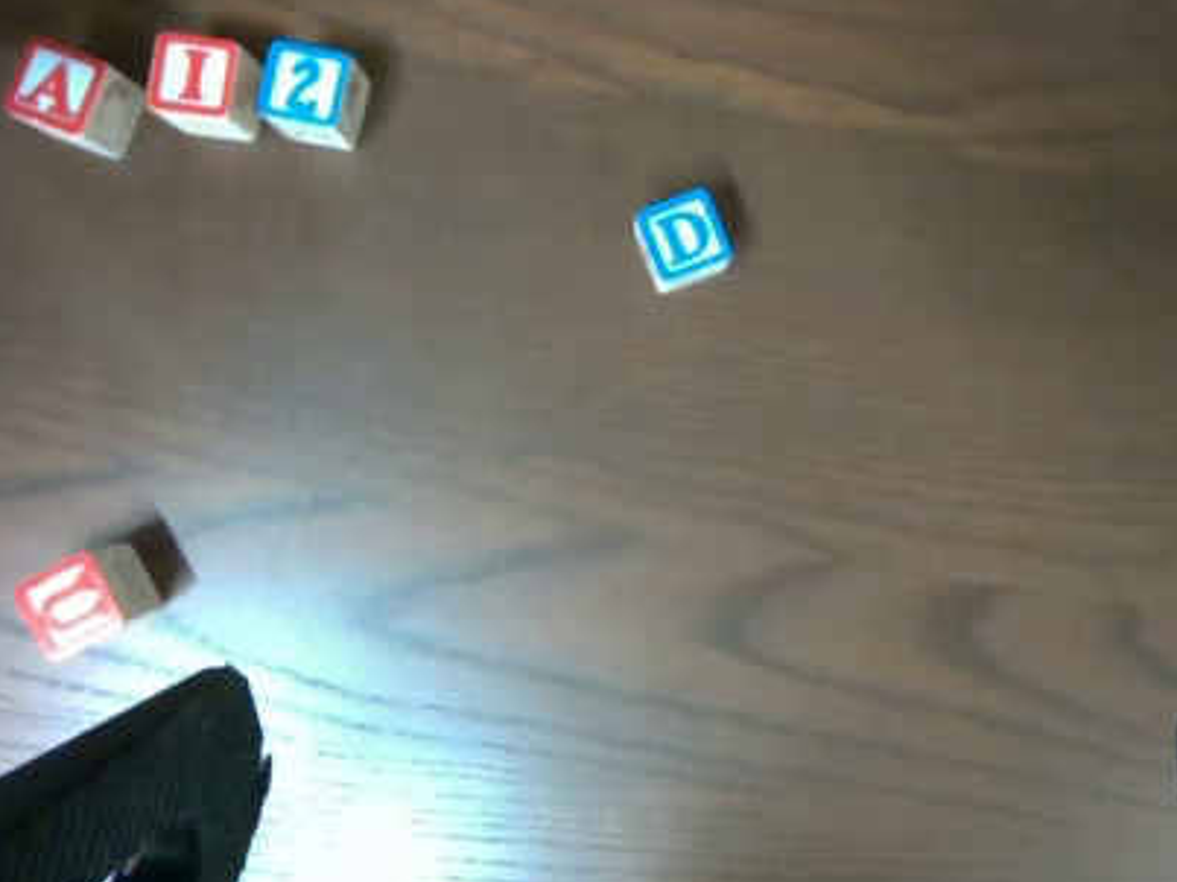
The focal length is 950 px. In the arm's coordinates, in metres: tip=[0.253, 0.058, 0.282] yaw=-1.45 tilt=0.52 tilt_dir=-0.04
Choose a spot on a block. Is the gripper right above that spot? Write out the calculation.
Block: pixel (77, 100)
Spot straight below the gripper: (647, 537)
Gap right in the picture ≈ -0.212 m
Gap up in the picture ≈ 0.162 m
Picture right, in the arm's axes = (cos(yaw), sin(yaw)) = (cos(-1.45), sin(-1.45)) = (0.121, -0.993)
Picture up, in the arm's axes = (-sin(yaw), cos(yaw)) = (0.993, 0.121)
Move = gap right × picture right + gap up × picture up = -0.212 × (0.121, -0.993) + 0.162 × (0.993, 0.121) = (0.135, 0.230) m
Target = tip + move = (0.253, 0.058) + (0.135, 0.230) = (0.388, 0.288) m
Length of the move = √(0.135² + 0.230²) = 0.267 m
Lined up (within 0.02 m)? 0.267 ≥ 0.02, so no
